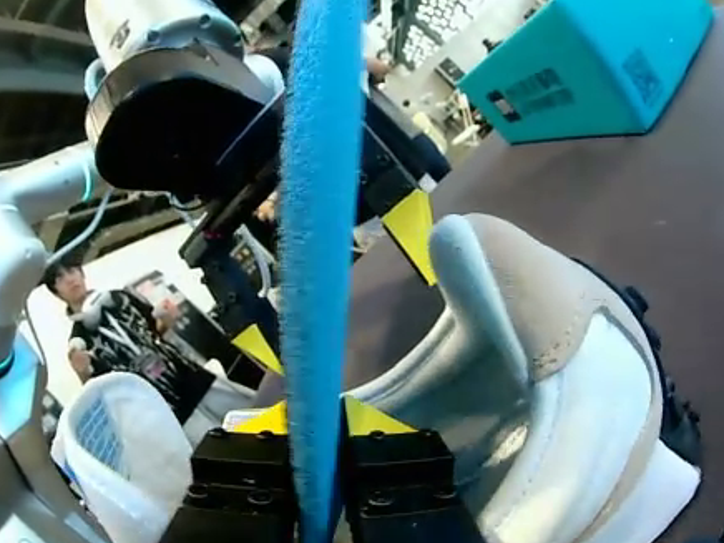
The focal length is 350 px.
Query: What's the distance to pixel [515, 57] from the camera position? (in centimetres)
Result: 31.6 centimetres
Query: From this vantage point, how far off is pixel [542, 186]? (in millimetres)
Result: 344 millimetres
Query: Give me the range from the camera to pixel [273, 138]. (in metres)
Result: 0.158 metres
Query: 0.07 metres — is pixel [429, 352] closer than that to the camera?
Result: no
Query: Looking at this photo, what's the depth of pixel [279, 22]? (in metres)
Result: 4.912 metres
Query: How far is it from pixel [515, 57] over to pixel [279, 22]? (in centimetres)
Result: 638.5 centimetres
